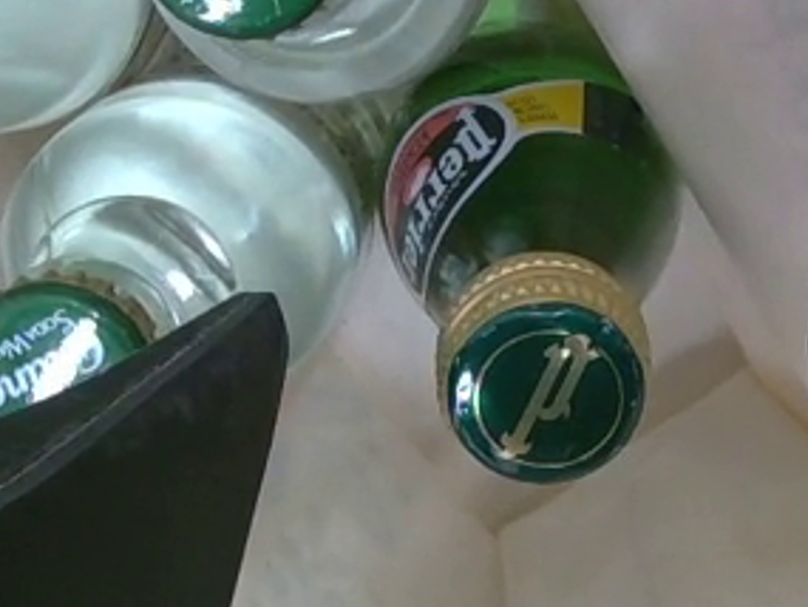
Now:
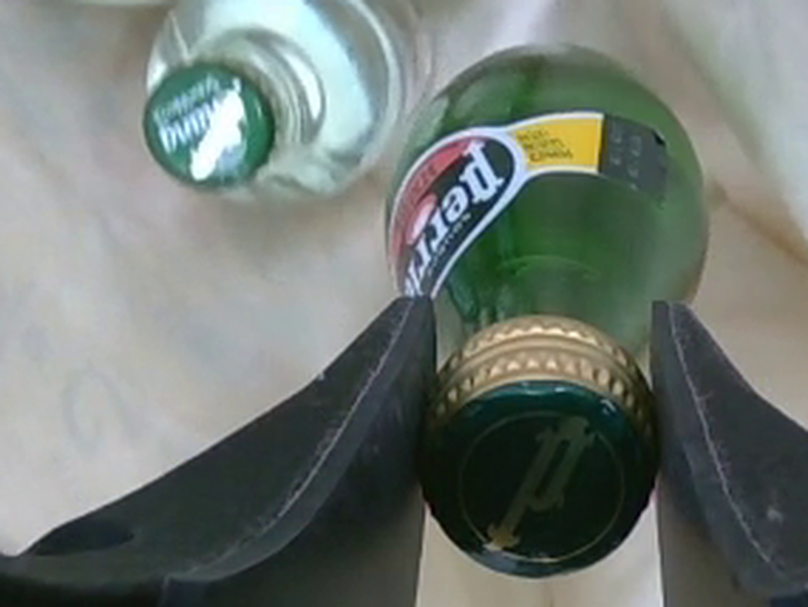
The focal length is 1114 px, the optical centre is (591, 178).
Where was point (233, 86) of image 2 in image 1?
[91, 317]
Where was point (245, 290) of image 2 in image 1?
hidden
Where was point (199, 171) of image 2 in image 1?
hidden
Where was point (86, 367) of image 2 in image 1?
out of view
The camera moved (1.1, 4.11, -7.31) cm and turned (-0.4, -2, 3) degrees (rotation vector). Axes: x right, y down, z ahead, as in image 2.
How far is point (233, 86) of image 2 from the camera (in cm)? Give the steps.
In image 1: (91, 317)
Lens distortion: small
Corrected for the turn = (91, 317) rotated by (0.4, 2, -3) degrees = (145, 332)
Shift in y = 332 - 86 = 246 px
Pixels from centre = 332 - 178 = 154 px
Depth = (focal length · move down - pixels from centre · move ahead) / shift = (1114 · 4.11 - 154 · (-7.31)) / 246 = (4578.54 - (-1125.74)) / 246 = 5704.28 / 246 = 23.2 cm
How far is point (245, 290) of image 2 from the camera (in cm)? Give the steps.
In image 1: hidden, so can't triangulate
Depth by eye ≈ 30.4 cm
